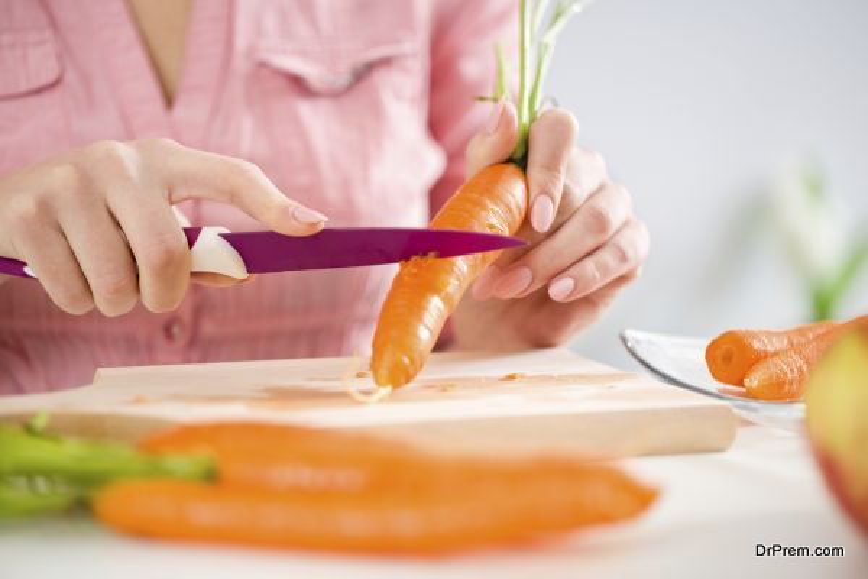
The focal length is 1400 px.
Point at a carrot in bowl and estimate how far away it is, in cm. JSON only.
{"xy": [754, 349], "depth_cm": 62.7}
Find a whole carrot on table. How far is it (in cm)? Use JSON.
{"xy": [366, 513], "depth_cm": 43.3}
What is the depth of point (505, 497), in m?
0.433
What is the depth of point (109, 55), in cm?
75.6
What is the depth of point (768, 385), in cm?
61.2
